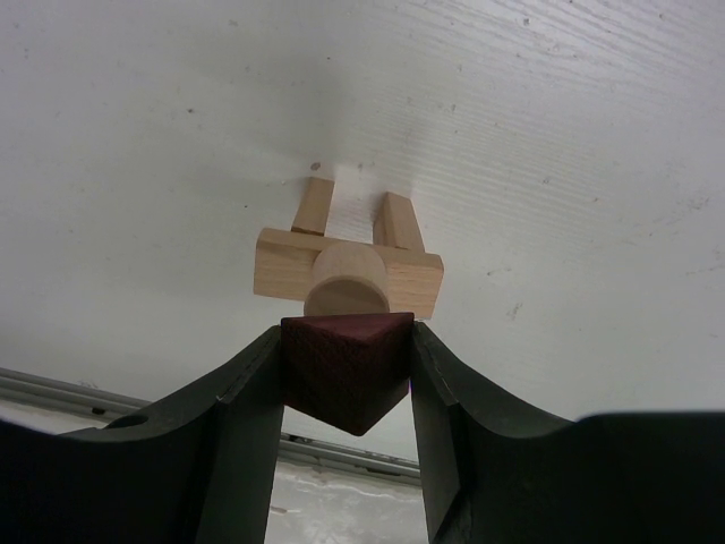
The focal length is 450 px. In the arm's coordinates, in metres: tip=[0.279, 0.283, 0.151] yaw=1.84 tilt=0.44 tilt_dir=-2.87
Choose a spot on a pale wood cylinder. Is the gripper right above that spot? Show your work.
Pale wood cylinder: at (348, 271)
Going straight down, the gripper lands at: (349, 333)
Gap right in the picture ≈ 0.000 m
Gap up in the picture ≈ 0.018 m
Picture right, in the arm's axes = (cos(yaw), sin(yaw)) = (cos(1.84), sin(1.84)) = (-0.266, 0.964)
Picture up, in the arm's axes = (-sin(yaw), cos(yaw)) = (-0.964, -0.266)
Move = gap right × picture right + gap up × picture up = 0.000 × (-0.266, 0.964) + 0.018 × (-0.964, -0.266) = (-0.017, -0.005) m
Target = tip + move = (0.279, 0.283) + (-0.017, -0.005) = (0.262, 0.278) m
Length of the move = √((-0.017)² + (-0.005)²) = 0.018 m
Lined up (within 0.02 m)? 0.018 < 0.02, so yes
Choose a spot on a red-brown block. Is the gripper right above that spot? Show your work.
Red-brown block: at (346, 367)
Going straight down, the gripper lands at: (349, 333)
Gap right in the picture ≈ 0.000 m
Gap up in the picture ≈ 0.004 m
Picture right, in the arm's axes = (cos(yaw), sin(yaw)) = (cos(1.84), sin(1.84)) = (-0.266, 0.964)
Picture up, in the arm's axes = (-sin(yaw), cos(yaw)) = (-0.964, -0.266)
Move = gap right × picture right + gap up × picture up = 0.000 × (-0.266, 0.964) + 0.004 × (-0.964, -0.266) = (-0.004, -0.001) m
Target = tip + move = (0.279, 0.283) + (-0.004, -0.001) = (0.275, 0.282) m
Length of the move = √((-0.004)² + (-0.001)²) = 0.004 m
Lined up (within 0.02 m)? 0.004 < 0.02, so yes
